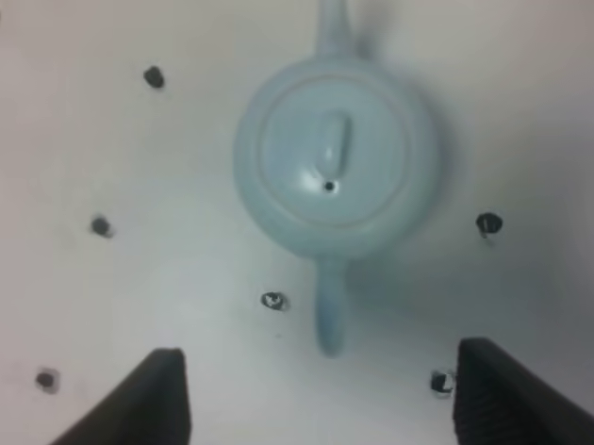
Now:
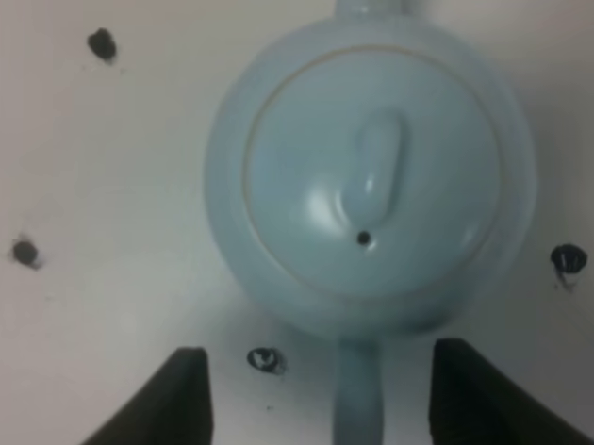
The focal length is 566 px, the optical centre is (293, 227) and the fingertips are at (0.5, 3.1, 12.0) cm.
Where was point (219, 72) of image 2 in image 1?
[237, 94]
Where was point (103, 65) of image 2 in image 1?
[154, 92]
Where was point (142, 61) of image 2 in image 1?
[183, 89]
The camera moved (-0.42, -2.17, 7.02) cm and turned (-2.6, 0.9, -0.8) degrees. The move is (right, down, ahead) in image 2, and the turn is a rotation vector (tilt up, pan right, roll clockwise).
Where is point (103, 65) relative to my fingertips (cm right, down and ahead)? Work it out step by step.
Match in image 1: (154, 92)
Lens distortion: small
Corrected for the turn = (154, 92) rotated by (2.6, -0.9, 0.8) degrees = (145, 62)
Shift in x = 145 − 103 = 42 px
Pixels from centre = 145 − 293 = -148 px
Depth = (focal length × move right − pixels from centre × move ahead) ÷ shift = (566 × (-0.42) − (-148) × 7.02) ÷ 42 = (-237.72 − (-1038.96)) ÷ 42 = 801.24 ÷ 42 = 19.1 cm
Right of the camera = (x − centre x) × depth ÷ focal length = (103 − 293) × 19.1 ÷ 566 = -6.4 cm
Down from the camera = (y − centre y) × depth ÷ focal length = (65 − 227) × 19.1 ÷ 566 = -5.5 cm
Offset = (right, down, depth) − fingertips = (-6.4, -5.5, 19.1) − (0.5, 3.1, 12.0) = (-6.9, -8.6, 7.1) cm
Would closing now pinch that exact spot? no
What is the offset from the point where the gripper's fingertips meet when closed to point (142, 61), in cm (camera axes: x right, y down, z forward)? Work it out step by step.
Match in image 1: (183, 89)
Lens distortion: small
Corrected for the turn = (183, 89) rotated by (2.6, -0.9, 0.8) degrees = (174, 59)
Shift in x = 174 − 142 = 32 px
Pixels from centre = 174 − 293 = -119 px
Depth = (focal length × move right − pixels from centre × move ahead) ÷ shift = (566 × (-0.42) − (-119) × 7.02) ÷ 32 = (-237.72 − (-835.38)) ÷ 32 = 597.66 ÷ 32 = 18.7 cm
Right of the camera = (x − centre x) × depth ÷ focal length = (142 − 293) × 18.7 ÷ 566 = -5.0 cm
Down from the camera = (y − centre y) × depth ÷ focal length = (61 − 227) × 18.7 ÷ 566 = -5.5 cm
Offset = (right, down, depth) − fingertips = (-5.0, -5.5, 18.7) − (0.5, 3.1, 12.0) = (-5.5, -8.6, 6.7) cm
Would closing now pinch that exact spot? no
